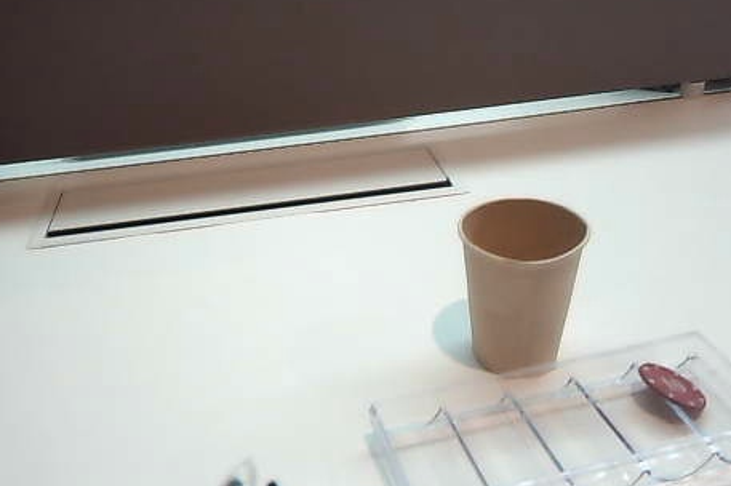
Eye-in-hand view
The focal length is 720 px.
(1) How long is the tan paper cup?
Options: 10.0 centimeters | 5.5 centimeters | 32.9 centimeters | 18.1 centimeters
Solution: 10.0 centimeters
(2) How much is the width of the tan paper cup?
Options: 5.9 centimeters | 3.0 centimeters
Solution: 5.9 centimeters
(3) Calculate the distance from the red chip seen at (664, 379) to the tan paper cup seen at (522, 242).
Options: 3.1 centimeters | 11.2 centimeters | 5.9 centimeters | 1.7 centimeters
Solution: 11.2 centimeters
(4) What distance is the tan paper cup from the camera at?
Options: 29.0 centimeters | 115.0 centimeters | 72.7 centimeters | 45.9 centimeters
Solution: 45.9 centimeters
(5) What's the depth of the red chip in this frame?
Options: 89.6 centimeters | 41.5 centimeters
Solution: 41.5 centimeters
